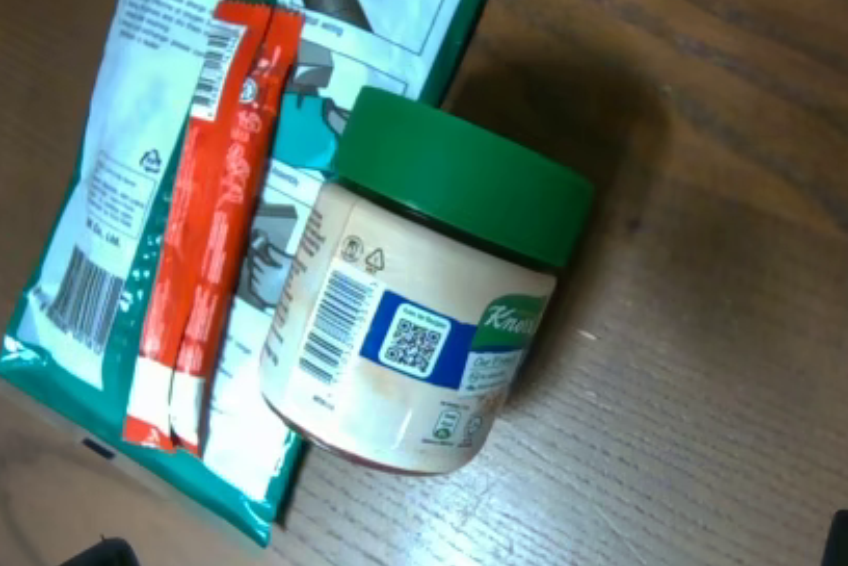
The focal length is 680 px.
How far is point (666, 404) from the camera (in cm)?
19.6
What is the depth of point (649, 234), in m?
0.195
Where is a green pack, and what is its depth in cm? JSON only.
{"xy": [391, 15], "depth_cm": 20.4}
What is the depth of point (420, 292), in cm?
15.0
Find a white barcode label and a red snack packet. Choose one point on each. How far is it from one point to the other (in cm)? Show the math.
White barcode label: pixel (225, 32), depth ≈ 21.8 cm
Red snack packet: pixel (260, 94), depth ≈ 21.5 cm
Offset in the image plane ≈ 2.5 cm
Depth offset = 21.8 − 21.5 = 0.3 cm
Total distance = √(offset in the image plane² + depth offset²) = √(2.5² + 0.3²) = 2.5 cm
